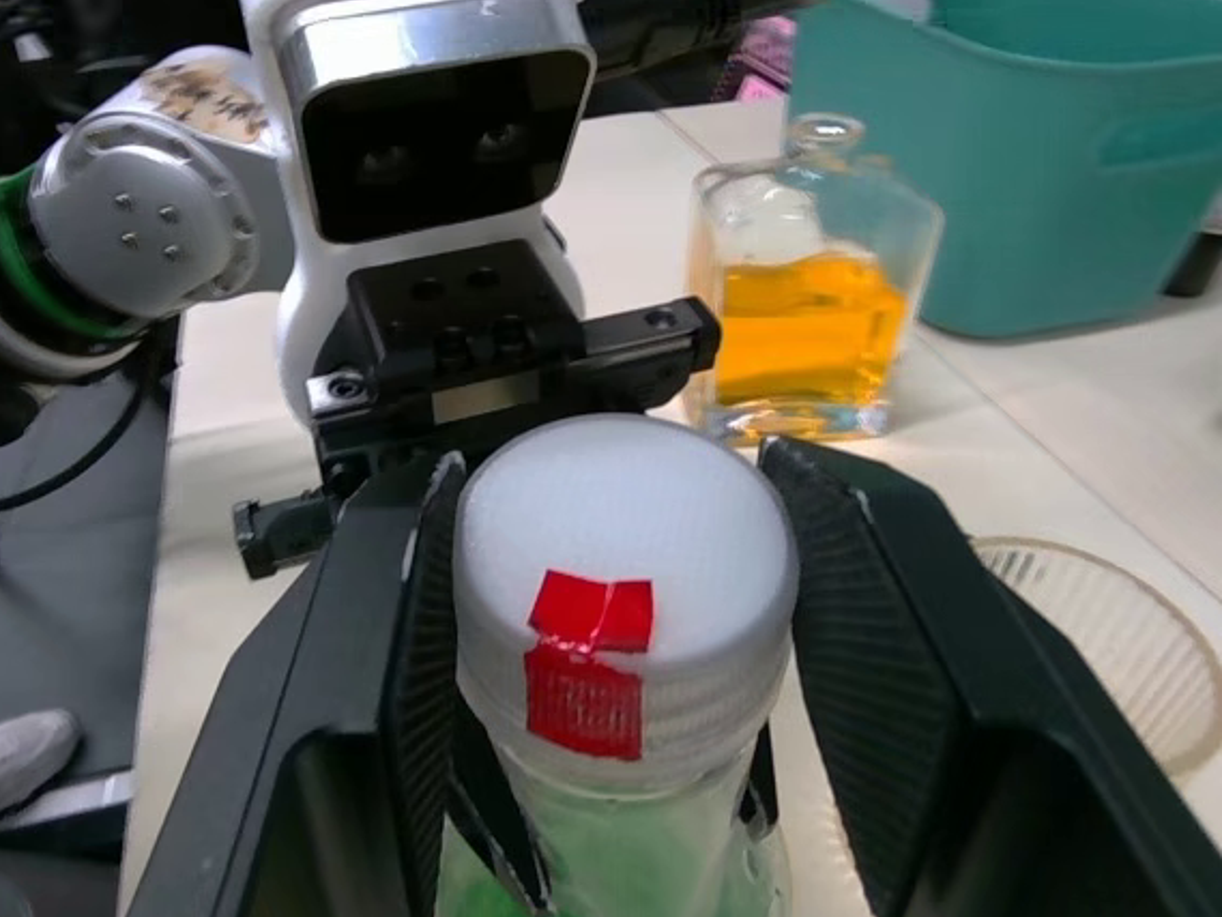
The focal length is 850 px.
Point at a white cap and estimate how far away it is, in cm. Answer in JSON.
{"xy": [632, 501], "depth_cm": 9.0}
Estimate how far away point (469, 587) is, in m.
0.085
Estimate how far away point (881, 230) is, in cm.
33.5
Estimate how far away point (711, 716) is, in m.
0.081
